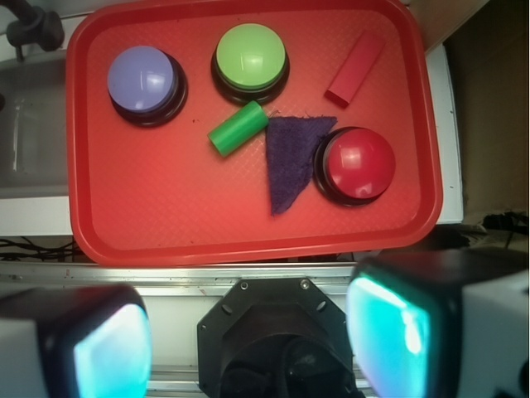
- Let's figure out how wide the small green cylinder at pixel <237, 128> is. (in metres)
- Roughly 0.029 m.
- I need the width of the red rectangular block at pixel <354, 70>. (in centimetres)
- Roughly 3.0 cm.
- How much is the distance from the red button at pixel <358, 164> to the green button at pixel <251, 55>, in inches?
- Straight line: 6.0 in.
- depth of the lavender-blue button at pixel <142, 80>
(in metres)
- 0.270 m.
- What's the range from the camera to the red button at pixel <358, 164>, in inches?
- It's roughly 10.7 in from the lens.
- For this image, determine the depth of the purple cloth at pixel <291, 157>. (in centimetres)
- 28.5 cm or so.
